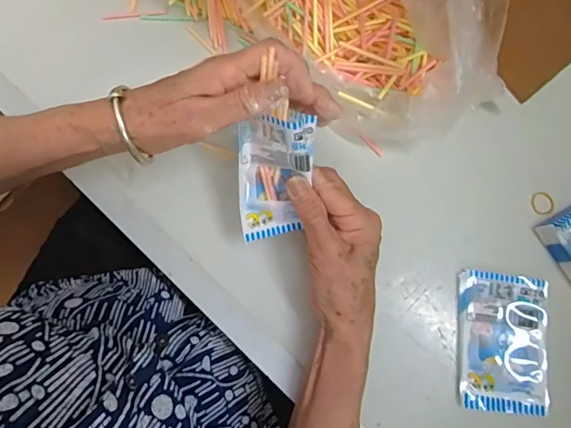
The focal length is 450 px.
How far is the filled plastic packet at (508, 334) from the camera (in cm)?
37.3
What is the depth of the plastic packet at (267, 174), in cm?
33.1
